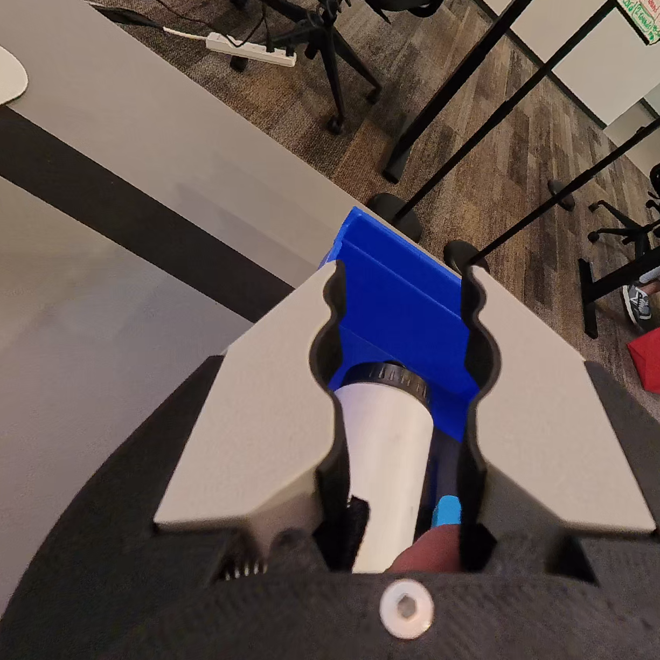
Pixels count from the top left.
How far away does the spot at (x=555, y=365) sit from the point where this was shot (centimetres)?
8.5cm

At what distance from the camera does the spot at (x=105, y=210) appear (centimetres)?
31.6cm

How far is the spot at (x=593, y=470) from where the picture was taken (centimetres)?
6.5cm

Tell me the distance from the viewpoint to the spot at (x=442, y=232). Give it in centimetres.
176.7cm

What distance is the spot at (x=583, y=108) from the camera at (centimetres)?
374.6cm

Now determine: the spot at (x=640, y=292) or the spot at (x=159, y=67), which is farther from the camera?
the spot at (x=640, y=292)

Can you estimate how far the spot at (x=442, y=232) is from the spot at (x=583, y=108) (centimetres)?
330.3cm

